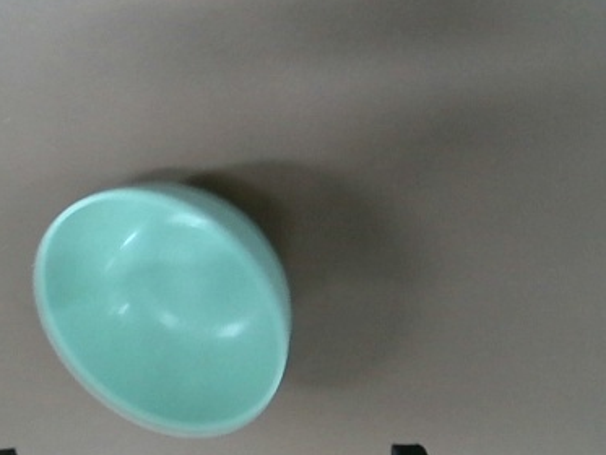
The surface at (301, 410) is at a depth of 35.8cm.
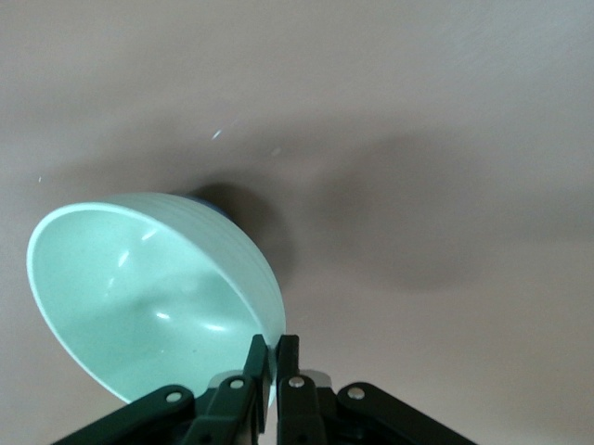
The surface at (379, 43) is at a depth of 26.1cm.
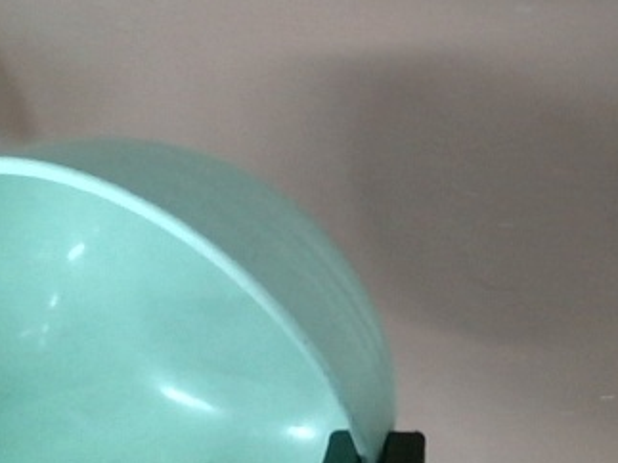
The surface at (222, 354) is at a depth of 22.0cm.
